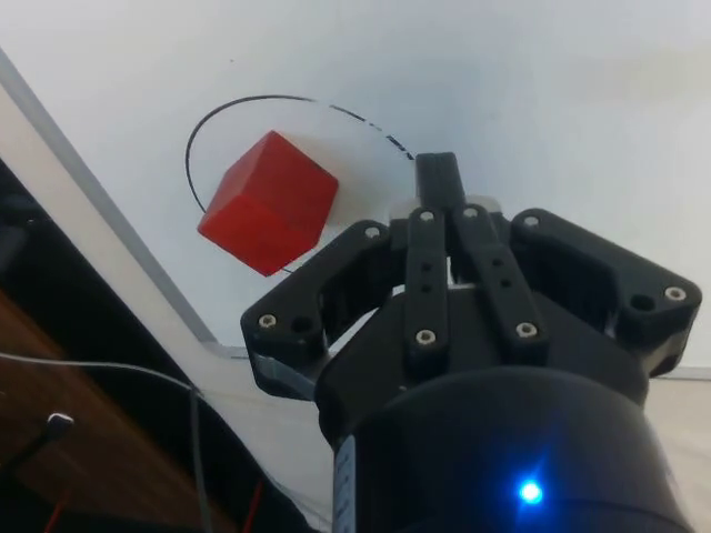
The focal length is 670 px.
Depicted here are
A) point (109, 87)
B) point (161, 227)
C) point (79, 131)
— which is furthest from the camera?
point (161, 227)

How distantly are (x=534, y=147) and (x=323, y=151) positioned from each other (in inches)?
4.35

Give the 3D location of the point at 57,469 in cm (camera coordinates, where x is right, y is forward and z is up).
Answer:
(-48.9, 111.0, -31.1)

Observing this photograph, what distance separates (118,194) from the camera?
0.44 m

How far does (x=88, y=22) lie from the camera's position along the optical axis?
13.18 inches

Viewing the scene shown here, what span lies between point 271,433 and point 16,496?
806 millimetres

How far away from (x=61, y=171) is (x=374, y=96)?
0.749 feet

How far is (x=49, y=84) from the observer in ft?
1.23

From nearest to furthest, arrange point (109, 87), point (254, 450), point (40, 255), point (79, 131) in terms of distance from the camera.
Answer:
point (109, 87)
point (79, 131)
point (40, 255)
point (254, 450)

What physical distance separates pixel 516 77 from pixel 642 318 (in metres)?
0.18

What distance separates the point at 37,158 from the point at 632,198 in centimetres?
35.6

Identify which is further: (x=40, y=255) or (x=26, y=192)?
(x=40, y=255)

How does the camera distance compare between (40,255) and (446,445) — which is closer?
(446,445)

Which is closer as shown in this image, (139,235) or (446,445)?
(446,445)

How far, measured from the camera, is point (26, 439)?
101.9 cm

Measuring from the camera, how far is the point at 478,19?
286 millimetres

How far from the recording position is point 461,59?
303mm

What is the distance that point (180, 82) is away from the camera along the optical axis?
1.153 feet

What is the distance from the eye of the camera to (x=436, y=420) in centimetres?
11.3

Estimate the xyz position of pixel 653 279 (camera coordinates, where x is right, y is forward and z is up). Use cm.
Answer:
(7.0, 16.0, 0.0)

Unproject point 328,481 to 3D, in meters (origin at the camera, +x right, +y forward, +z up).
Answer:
(-0.034, 0.797, -0.239)

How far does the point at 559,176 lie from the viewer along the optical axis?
1.128 ft

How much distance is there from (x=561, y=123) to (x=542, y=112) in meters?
0.01
